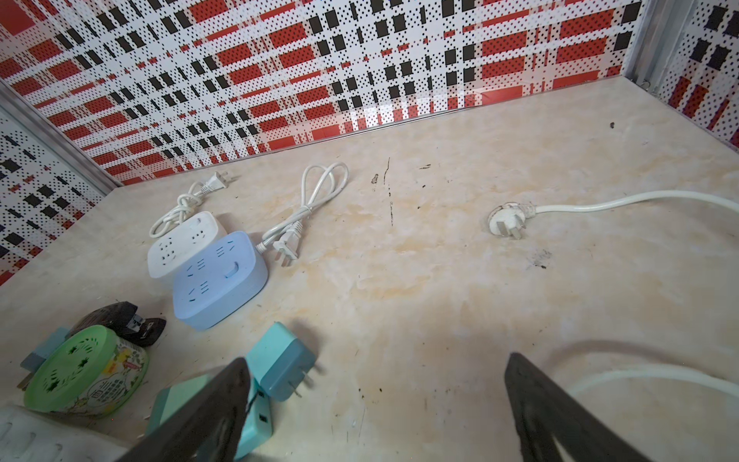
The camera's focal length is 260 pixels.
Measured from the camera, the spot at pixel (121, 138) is 629mm away.
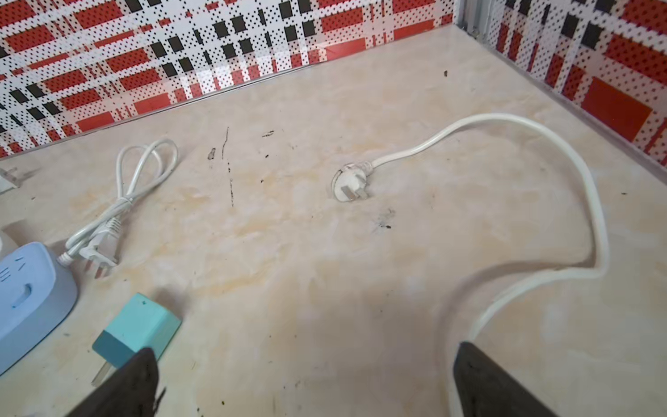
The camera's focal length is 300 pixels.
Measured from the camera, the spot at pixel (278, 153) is 343mm away.
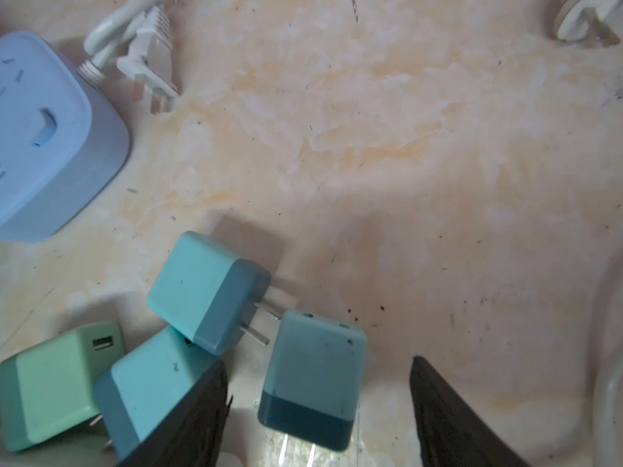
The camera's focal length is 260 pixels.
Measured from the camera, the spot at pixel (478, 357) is 128mm away.
